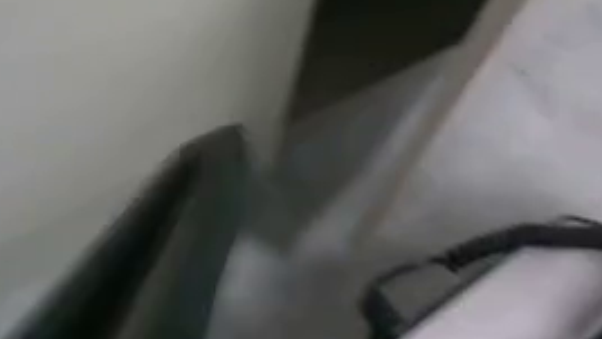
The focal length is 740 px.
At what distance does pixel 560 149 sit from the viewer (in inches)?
36.46

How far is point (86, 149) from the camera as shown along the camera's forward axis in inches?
19.78

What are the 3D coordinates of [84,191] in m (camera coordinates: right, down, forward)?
(-0.150, 0.016, 0.566)

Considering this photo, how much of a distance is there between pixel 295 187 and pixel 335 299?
0.132 m

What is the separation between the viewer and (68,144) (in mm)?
483

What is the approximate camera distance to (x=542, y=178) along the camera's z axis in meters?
0.909

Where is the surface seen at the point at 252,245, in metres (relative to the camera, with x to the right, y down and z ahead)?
(-0.048, 0.082, 0.811)

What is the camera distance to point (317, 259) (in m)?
0.820

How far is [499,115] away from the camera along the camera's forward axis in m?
0.918

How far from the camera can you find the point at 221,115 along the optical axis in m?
0.579

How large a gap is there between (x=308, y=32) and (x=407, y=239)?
0.378m

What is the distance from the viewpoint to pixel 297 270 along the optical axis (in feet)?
2.663

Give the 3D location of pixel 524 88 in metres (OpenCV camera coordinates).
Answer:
(0.296, -0.109, 0.939)

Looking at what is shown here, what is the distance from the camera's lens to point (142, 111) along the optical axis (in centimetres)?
50.0
